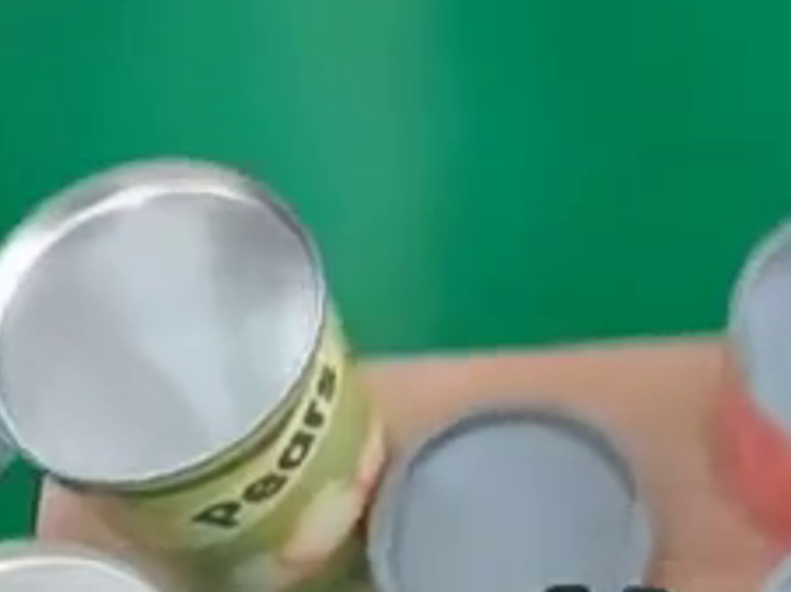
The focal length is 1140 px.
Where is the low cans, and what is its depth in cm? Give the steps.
Position in the image: (509, 516)
Edge pixels: (375, 578), (623, 473)
Span in the image = √((623 − 375)² + (578 − 473)²) = 269 px
Real span ≈ 6.2 cm
Distance = focal length × real span / span in the image = 1140 × 6.2 / 269 = 26.3 cm
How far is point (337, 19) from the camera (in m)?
0.422
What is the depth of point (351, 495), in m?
0.252
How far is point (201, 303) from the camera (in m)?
0.214
